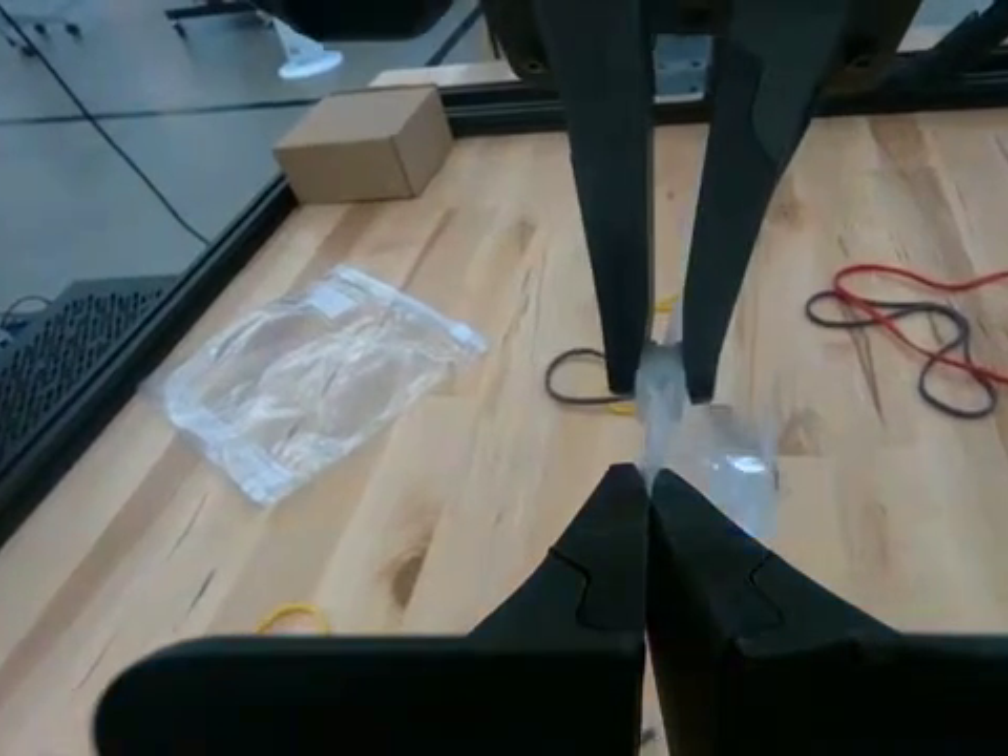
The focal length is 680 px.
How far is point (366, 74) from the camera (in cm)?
308.4
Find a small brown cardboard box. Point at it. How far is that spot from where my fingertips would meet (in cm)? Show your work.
Where the fingertips would meet: pixel (644, 503), depth ≈ 11.0 cm
Small brown cardboard box: pixel (362, 150), depth ≈ 52.5 cm
Ahead = object depth - fingertip depth = 52.5 - 11.0 = 41.5 cm
Right of the fingertips ≈ -17.9 cm
Down from the fingertips ≈ -20.1 cm
Straight-line distance = √(ahead² + right² + down²) = √(41.5² + (-17.9)² + (-20.1)²) = 49.5 cm
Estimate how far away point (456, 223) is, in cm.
50.7
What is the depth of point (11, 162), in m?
2.97
